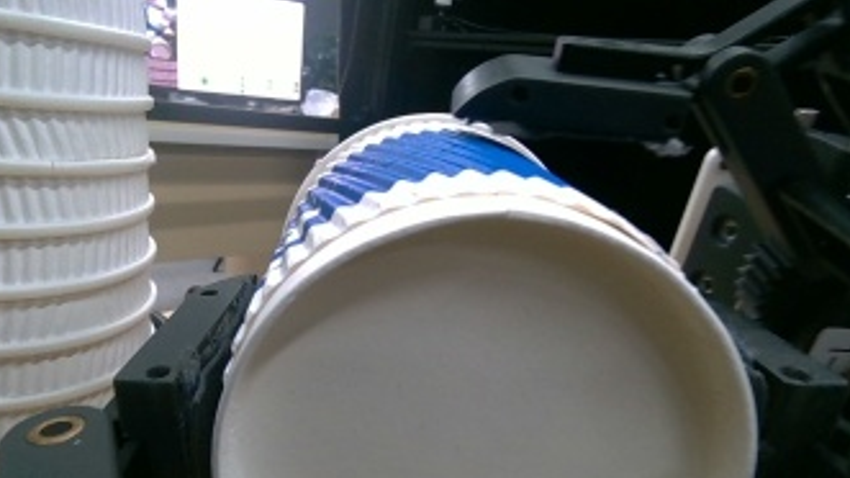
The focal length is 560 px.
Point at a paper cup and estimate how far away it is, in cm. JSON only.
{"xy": [484, 433], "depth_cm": 7.4}
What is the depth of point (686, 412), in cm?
7.4
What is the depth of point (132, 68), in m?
0.152
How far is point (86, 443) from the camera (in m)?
0.070
